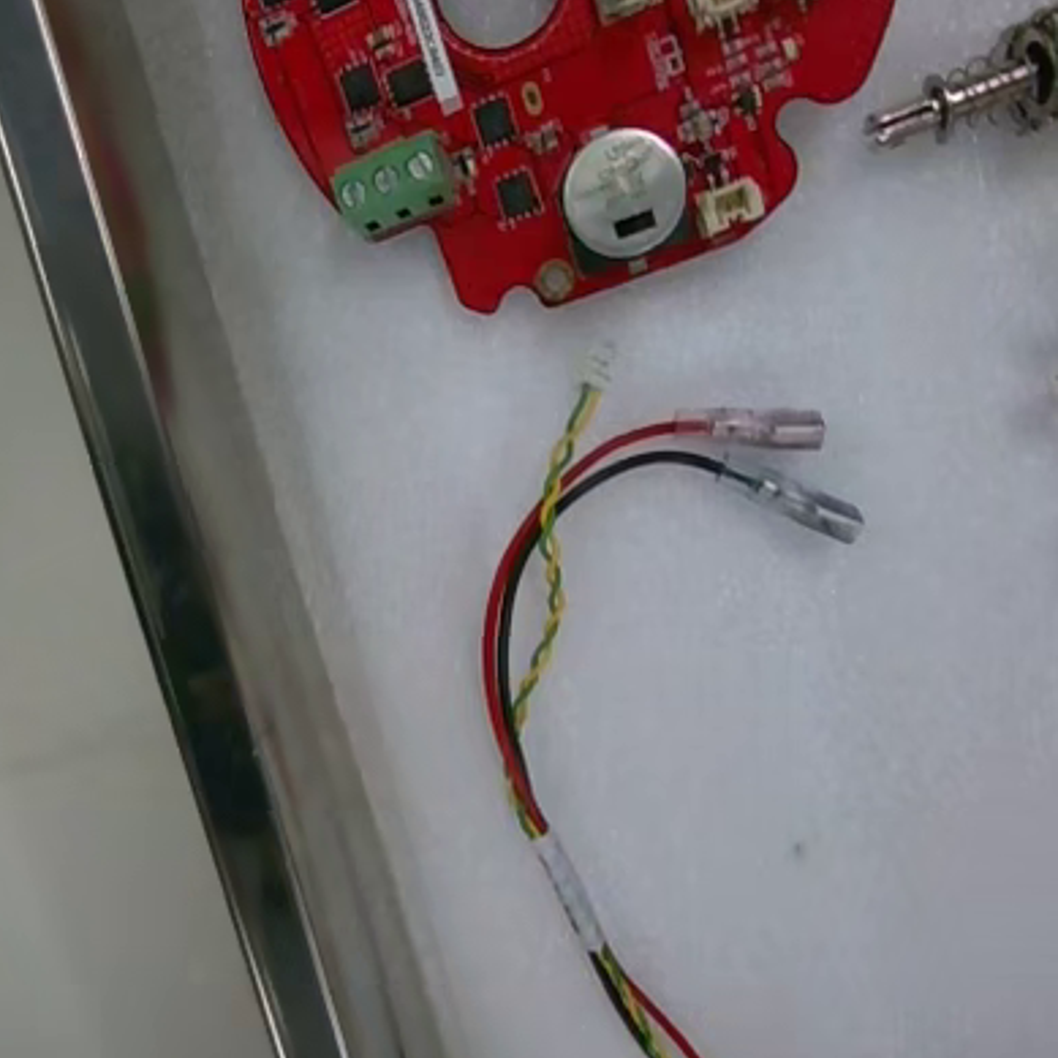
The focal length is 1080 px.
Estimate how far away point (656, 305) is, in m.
0.165
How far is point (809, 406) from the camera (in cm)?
16.8
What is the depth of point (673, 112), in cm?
15.0
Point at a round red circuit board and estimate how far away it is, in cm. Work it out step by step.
Location: (569, 9)
Edges: (248, 39), (882, 39)
Size in the image = 882 - 248 = 634 px
Physical size ≈ 8.8 cm
Depth = focal length × physical size / size in the image = 1080 × 8.8 / 634 = 15.0 cm
